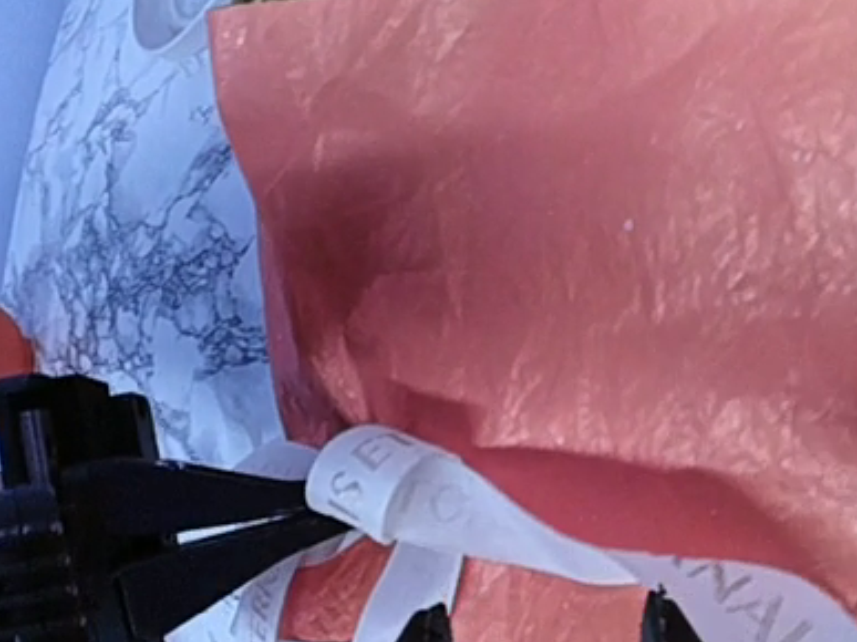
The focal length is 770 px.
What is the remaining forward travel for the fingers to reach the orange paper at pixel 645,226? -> about 72 mm
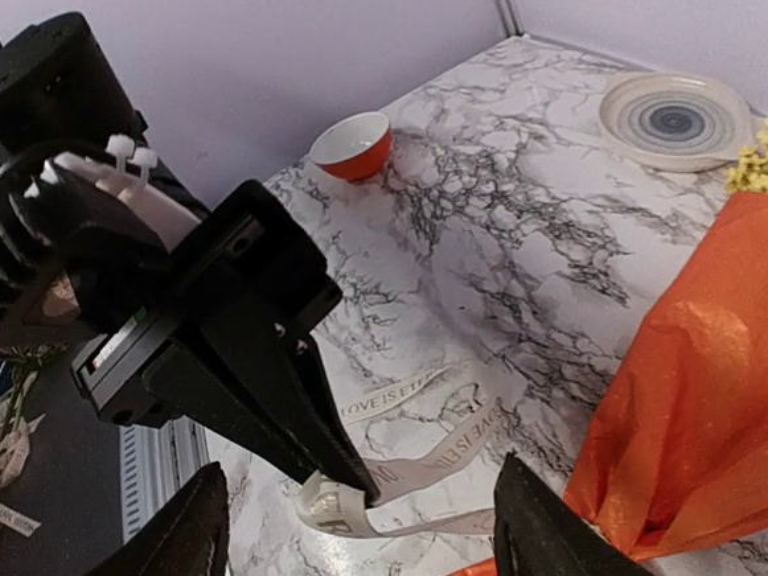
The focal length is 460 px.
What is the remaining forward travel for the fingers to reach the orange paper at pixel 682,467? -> about 67 mm
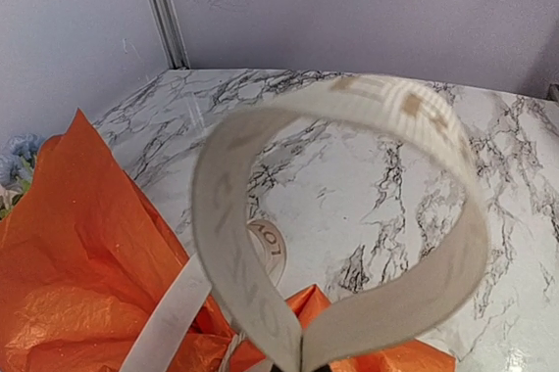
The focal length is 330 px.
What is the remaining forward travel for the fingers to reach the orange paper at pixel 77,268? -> about 98 mm
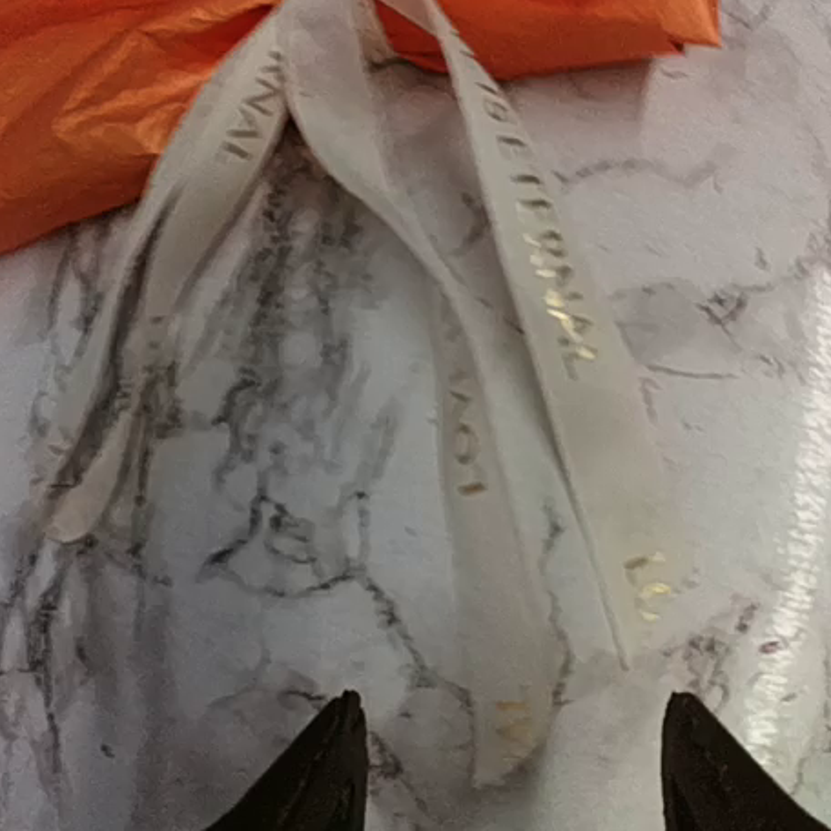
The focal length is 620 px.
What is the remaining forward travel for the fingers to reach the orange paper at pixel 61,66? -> about 140 mm
